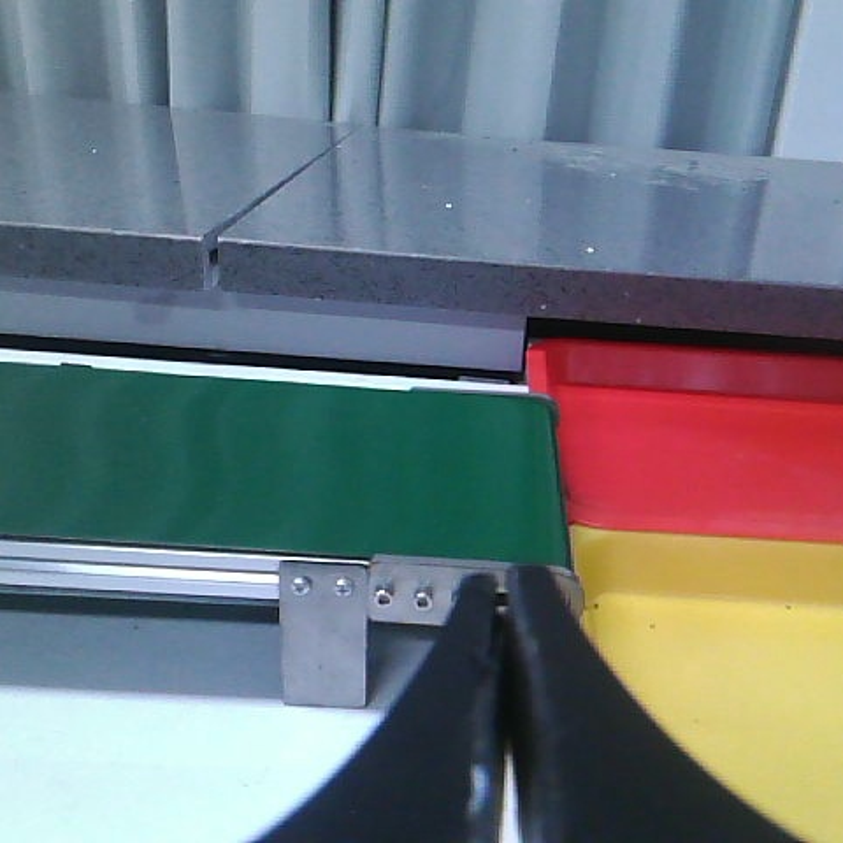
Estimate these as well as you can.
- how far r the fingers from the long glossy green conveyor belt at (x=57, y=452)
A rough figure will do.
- Roughly 32 cm.
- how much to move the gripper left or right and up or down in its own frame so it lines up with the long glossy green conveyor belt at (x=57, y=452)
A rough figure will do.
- 19 cm to the left; 8 cm down.
